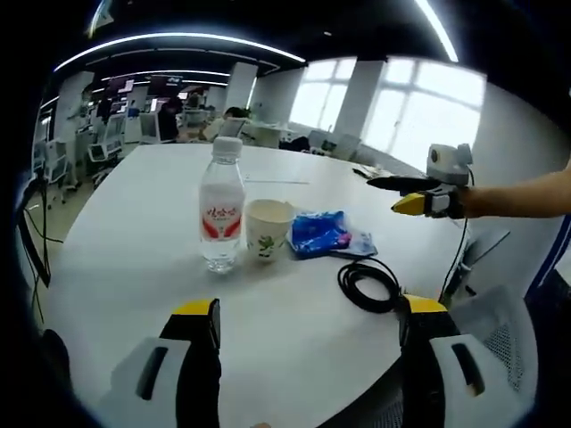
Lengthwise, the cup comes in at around 9.4 cm.
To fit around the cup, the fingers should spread 6.0 cm.
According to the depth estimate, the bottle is 18.9 cm from the camera.
